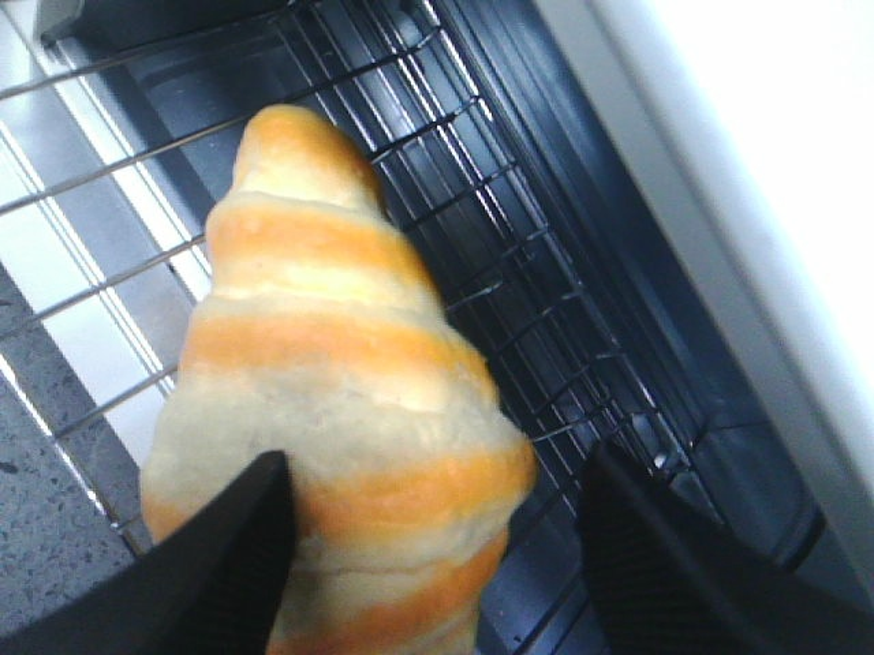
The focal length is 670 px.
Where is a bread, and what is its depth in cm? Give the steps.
Location: (322, 355)
Edge pixels: (181, 354), (529, 444)
Size in pixels = √((529 - 181)² + (444 - 354)²) = 359 px
Real size ≈ 6.9 cm
Depth = focal length × real size / size in pixels = 670 × 6.9 / 359 = 12.9 cm
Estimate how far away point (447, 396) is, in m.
0.12
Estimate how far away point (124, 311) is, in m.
0.18
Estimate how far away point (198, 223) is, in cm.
20.5
